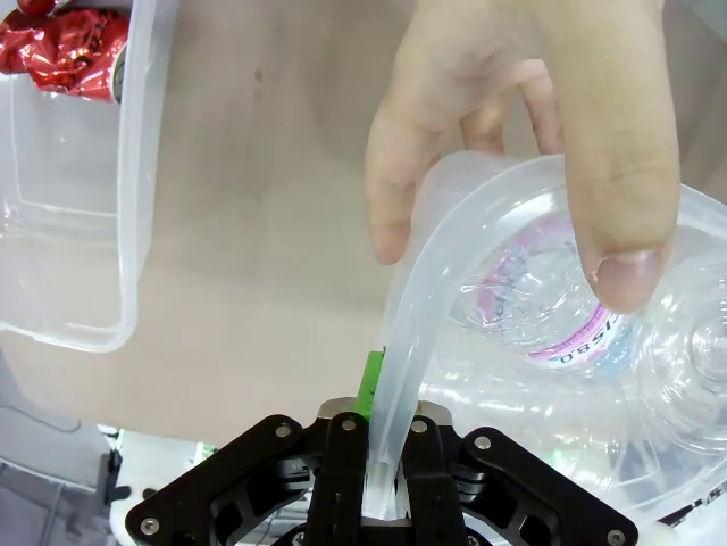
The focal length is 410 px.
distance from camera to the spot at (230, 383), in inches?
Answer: Looks like 15.9 in.
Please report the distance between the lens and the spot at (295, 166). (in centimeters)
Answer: Maybe 28.2 cm.
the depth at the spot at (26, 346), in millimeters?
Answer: 359 mm.
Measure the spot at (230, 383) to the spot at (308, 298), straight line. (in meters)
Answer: Roughly 0.141 m.
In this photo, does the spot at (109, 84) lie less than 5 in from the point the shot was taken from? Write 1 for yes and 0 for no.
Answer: 0
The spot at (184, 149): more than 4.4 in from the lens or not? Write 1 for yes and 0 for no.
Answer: 1
